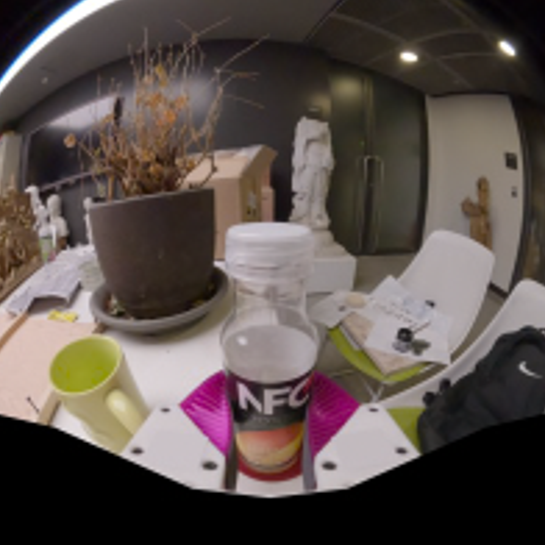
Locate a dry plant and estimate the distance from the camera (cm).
(154, 237), 29.4 centimeters
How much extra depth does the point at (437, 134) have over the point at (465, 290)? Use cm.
177.0 centimeters.
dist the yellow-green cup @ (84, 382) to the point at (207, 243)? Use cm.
27.2 centimeters.
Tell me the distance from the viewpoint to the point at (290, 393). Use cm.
10.3 centimeters.
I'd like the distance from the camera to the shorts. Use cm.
No shorts in view.
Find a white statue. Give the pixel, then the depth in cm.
(312, 168), 188.8 centimeters
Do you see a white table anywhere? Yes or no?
Yes.
